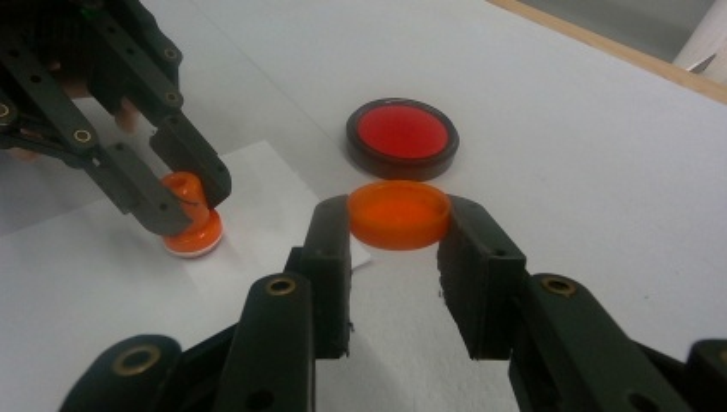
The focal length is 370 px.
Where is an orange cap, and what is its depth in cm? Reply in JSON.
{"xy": [191, 244], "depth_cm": 15.8}
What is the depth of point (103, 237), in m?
0.17
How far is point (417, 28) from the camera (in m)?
0.36
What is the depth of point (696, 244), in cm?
19.6
